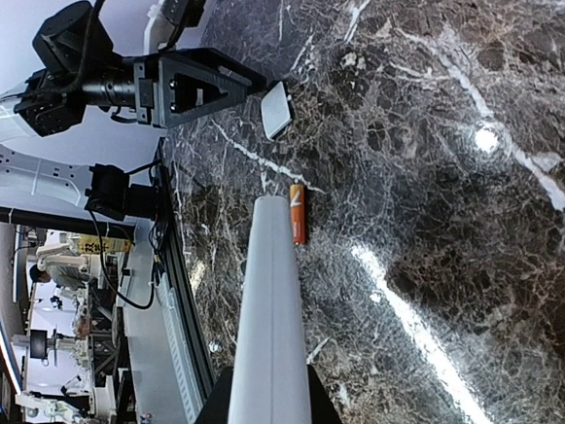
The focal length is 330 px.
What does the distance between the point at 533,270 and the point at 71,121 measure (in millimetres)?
418

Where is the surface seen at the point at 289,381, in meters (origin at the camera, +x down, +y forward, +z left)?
(0.035, 0.064, -0.002)

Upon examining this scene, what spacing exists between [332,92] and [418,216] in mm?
120

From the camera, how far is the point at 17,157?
418mm

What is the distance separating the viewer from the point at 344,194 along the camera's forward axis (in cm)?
21.1

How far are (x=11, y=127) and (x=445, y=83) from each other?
45.3 centimetres

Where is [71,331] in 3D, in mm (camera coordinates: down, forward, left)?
(1298, 2947, 2269)

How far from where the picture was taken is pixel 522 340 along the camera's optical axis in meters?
0.106

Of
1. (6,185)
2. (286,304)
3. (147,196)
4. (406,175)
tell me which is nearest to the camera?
(286,304)

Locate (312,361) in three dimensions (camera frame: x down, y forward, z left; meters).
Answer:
(0.102, 0.212, -0.021)

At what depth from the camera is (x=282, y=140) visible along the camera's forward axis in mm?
282

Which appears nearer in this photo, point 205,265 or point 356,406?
point 356,406

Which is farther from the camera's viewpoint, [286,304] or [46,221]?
[46,221]

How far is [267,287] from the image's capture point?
0.092m

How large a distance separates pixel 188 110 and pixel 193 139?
0.240 metres

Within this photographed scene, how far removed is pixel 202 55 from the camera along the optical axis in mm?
307

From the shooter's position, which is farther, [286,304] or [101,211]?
[101,211]

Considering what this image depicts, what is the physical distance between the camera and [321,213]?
0.748 feet

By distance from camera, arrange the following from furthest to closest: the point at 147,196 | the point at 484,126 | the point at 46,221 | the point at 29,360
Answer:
the point at 29,360 → the point at 46,221 → the point at 147,196 → the point at 484,126

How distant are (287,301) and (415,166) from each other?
116 mm

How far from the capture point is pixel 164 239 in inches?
21.70

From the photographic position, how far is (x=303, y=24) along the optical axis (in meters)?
0.279

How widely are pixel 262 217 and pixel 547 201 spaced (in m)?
0.120
